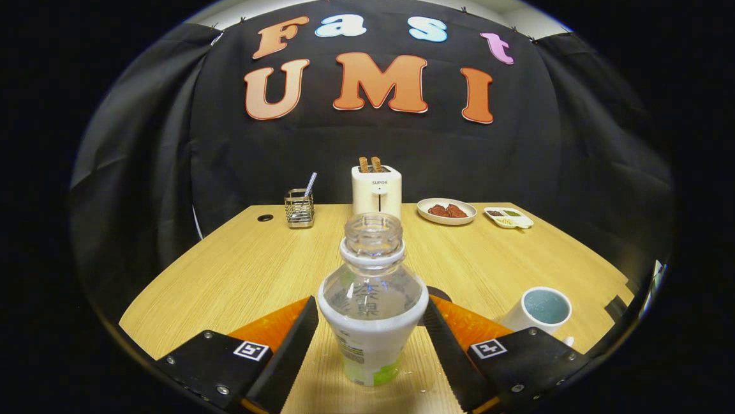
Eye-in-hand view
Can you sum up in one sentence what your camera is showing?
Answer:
My gripper is around an open plastic bottle at a light wooden table that also holds a toaster with bread, a mug, a wire basket and dishes of food, with large colourful letters on a black curtain behind.
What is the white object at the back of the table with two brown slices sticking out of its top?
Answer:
A toaster
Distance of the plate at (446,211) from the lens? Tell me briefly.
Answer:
Estimated at 61.8 centimetres.
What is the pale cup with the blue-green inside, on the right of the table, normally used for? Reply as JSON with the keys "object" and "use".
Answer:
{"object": "mug", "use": "holding drinks"}
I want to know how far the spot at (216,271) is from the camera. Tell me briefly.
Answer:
The camera is 32.9 centimetres from the spot at (216,271).
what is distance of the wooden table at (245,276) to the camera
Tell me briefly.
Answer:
Depth: 32.8 centimetres.
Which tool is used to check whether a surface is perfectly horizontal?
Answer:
A spirit level
